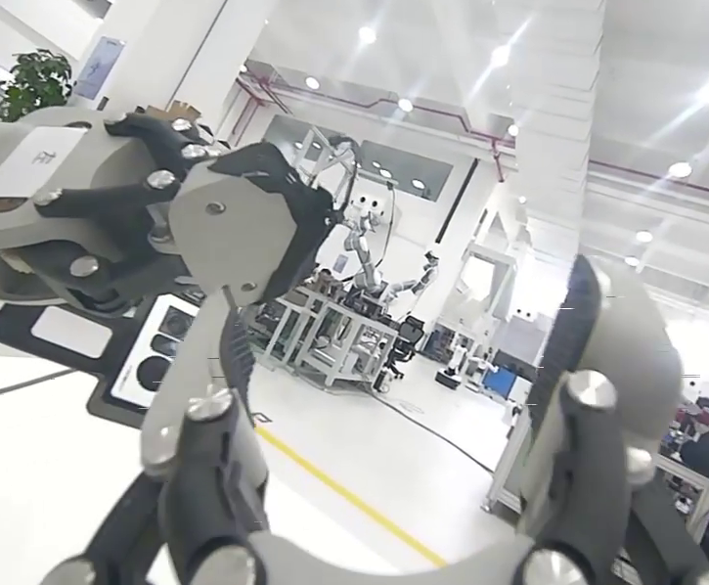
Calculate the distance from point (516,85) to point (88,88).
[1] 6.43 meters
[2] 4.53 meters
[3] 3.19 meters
2

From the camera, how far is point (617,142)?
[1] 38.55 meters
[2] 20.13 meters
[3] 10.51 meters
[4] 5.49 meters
4

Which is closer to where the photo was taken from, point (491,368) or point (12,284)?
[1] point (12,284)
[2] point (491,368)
1

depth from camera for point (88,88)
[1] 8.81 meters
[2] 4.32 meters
2

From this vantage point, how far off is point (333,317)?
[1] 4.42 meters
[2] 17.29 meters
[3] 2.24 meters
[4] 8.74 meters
1

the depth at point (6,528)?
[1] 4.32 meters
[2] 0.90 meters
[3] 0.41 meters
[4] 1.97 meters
3

